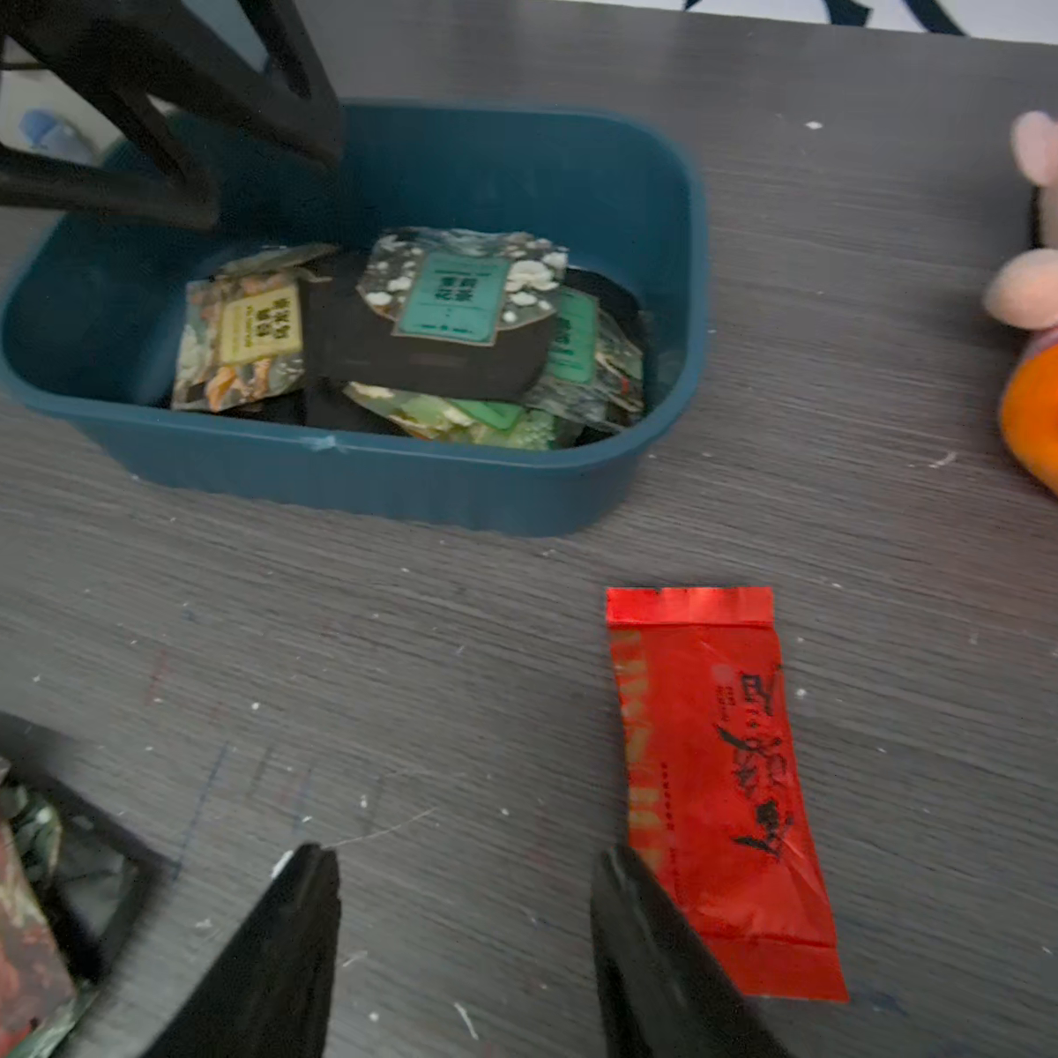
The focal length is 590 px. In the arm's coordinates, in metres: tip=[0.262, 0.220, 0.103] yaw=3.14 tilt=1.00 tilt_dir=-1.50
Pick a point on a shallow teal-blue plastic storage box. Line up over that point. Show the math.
Shallow teal-blue plastic storage box: at (356, 486)
Where the gripper would land: (514, 886)
Error right in the picture: about -0.048 m
Error up in the picture: about 0.109 m
Picture right, in the arm's axes = (cos(yaw), sin(yaw)) = (cos(3.14), sin(3.14)) = (-1.000, 0.002)
Picture up, in the arm's axes = (-sin(yaw), cos(yaw)) = (-0.002, -1.000)
Move = error right * picture right + error up * picture up = -0.048 * (-1.000, 0.002) + 0.109 * (-0.002, -1.000) = (0.048, -0.109) m
Target = tip + move = (0.262, 0.220) + (0.048, -0.109) = (0.310, 0.111) m
Length of the move = sqrt(0.048^2 + (-0.109)^2) = 0.119 m
Lined up already (within 0.02 m)? 0.119 >= 0.02, so no
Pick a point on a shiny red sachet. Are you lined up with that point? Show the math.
Shiny red sachet: at (711, 778)
Where the gripper would land: (514, 886)
Error right in the picture: about 0.059 m
Error up in the picture: about 0.025 m
Picture right, in the arm's axes = (cos(yaw), sin(yaw)) = (cos(3.14), sin(3.14)) = (-1.000, 0.002)
Picture up, in the arm's axes = (-sin(yaw), cos(yaw)) = (-0.002, -1.000)
Move = error right * picture right + error up * picture up = 0.059 * (-1.000, 0.002) + 0.025 * (-0.002, -1.000) = (-0.059, -0.025) m
Target = tip + move = (0.262, 0.220) + (-0.059, -0.025) = (0.203, 0.195) m
Length of the move = sqrt((-0.059)^2 + (-0.025)^2) = 0.064 m
Lined up (within 0.02 m)? 0.064 >= 0.02, so no
